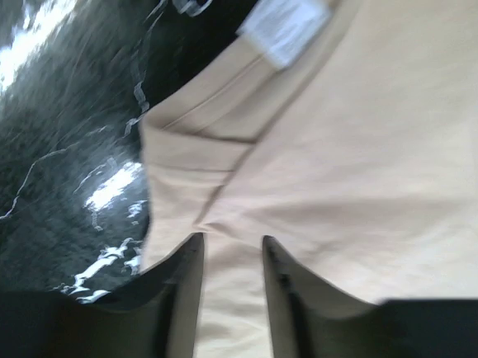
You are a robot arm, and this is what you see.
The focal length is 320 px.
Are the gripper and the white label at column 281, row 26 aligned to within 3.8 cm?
nope
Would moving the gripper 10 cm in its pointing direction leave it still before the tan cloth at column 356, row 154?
nope
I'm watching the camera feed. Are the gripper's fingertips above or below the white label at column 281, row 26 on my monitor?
below
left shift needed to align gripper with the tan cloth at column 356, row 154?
nope
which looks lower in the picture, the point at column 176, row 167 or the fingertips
the fingertips
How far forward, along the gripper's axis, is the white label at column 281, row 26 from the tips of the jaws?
roughly 8.3 cm
